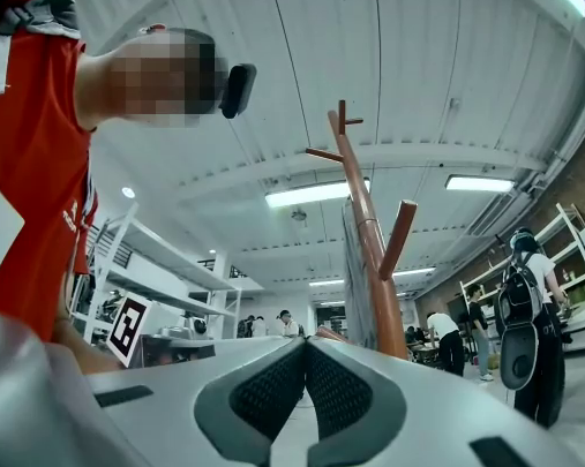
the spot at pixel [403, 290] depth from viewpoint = 4.6 m.
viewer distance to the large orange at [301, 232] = Large orange not found.
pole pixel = [368, 239]
